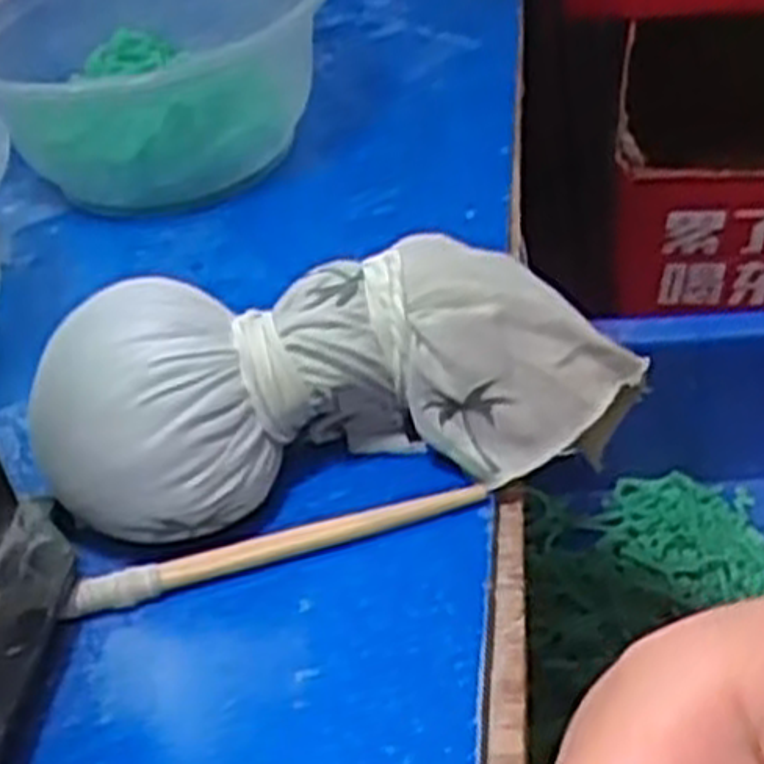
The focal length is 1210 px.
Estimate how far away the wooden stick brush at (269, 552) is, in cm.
28.5
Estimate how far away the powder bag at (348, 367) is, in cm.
29.6
